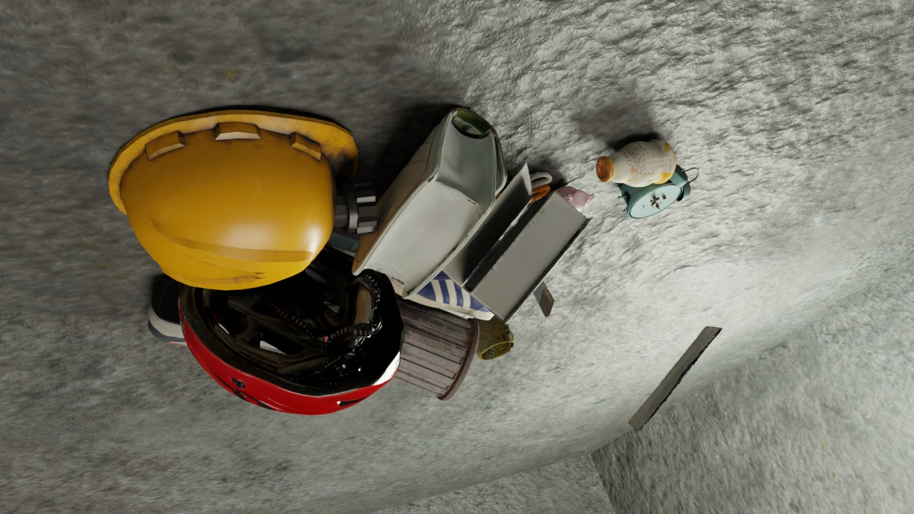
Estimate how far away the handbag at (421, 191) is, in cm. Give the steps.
Edge pixels: (476, 112), (356, 273)
Actual size ≈ 23.2 cm
Size in pixels = √((476 − 356)² + (273 − 112)²) = 201 px
Focal length ≈ 660 px
Distance = focal length × actual size ÷ size in pixels = 660 × 23.2 ÷ 201 = 76.2 cm
